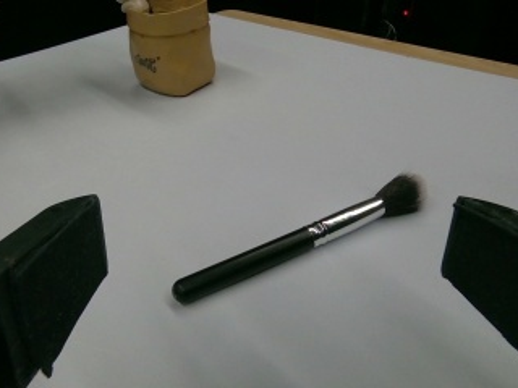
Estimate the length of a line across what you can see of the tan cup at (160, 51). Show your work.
Actual size ~ 7.5 cm
Edge pixels: (132, 55), (209, 46)
Apparent size = sqrt((209 - 132)**2 + (55 - 46)**2) = 78 px
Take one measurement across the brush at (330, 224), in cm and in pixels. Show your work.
Actual size ~ 14.0 cm
Edge pixels: (172, 289), (419, 188)
Apparent size = sqrt((419 - 172)**2 + (289 - 188)**2) = 267 px
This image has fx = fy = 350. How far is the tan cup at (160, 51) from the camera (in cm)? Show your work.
Depth = focal length * actual size / apparent size = 350 * 7.5 / 78 = 33.7 cm
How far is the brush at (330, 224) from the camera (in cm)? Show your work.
Depth = focal length * actual size / apparent size = 350 * 14.0 / 267 = 18.4 cm
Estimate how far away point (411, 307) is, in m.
0.159
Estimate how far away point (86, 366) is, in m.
0.149
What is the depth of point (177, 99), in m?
0.337
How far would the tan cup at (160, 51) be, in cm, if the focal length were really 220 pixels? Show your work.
Depth = focal length * actual size / apparent size = 220 * 7.5 / 78 = 21.2 cm
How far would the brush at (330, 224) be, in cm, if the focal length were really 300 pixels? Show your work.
Depth = focal length * actual size / apparent size = 300 * 14.0 / 267 = 15.7 cm
